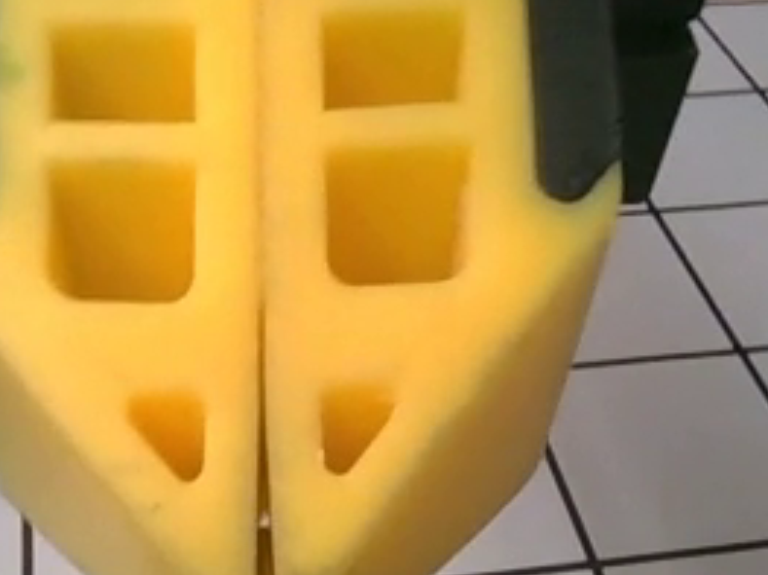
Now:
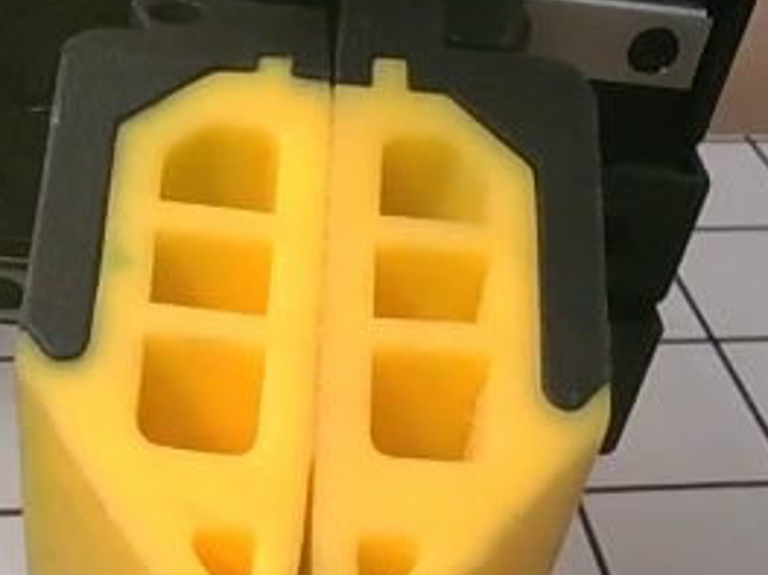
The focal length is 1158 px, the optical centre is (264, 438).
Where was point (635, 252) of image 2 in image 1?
moved
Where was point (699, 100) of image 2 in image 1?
moved
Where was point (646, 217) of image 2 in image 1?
moved
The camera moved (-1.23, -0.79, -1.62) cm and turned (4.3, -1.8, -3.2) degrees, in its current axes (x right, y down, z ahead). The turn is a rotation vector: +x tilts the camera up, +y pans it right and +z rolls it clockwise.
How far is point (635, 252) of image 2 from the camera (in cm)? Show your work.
In image 1: it moved, so can't triangulate
Estimated depth ~ 15.1 cm
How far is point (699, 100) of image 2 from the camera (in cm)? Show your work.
In image 1: it moved, so can't triangulate
Estimated depth ~ 14.4 cm
